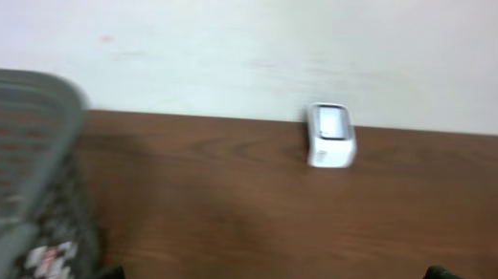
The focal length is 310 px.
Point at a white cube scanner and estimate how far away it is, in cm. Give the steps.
Position in the image: (331, 129)
Edges: (330, 103), (332, 167)
Apparent size = √((332 − 330)² + (167 − 103)²) = 64 px
Physical size ≈ 13.6 cm
Depth = focal length × physical size / apparent size = 310 × 13.6 / 64 = 65.9 cm
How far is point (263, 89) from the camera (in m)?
0.660
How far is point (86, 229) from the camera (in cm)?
36.8
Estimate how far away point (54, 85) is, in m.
0.303
